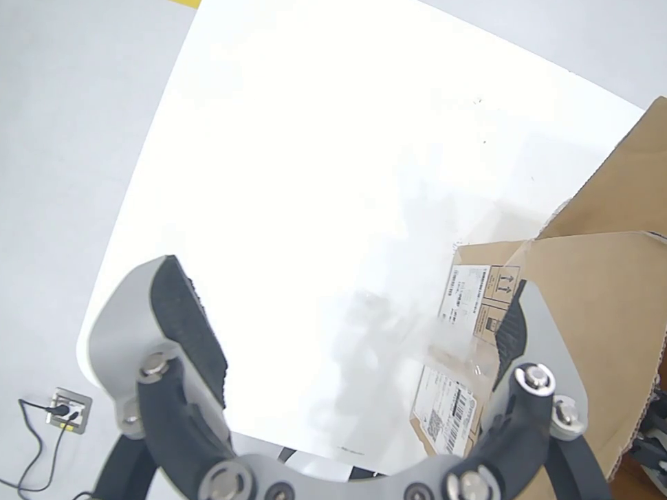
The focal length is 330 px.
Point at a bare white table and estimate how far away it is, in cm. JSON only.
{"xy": [311, 142], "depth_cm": 40.6}
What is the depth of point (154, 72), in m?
0.972
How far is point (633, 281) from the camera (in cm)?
16.2
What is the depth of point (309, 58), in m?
0.403
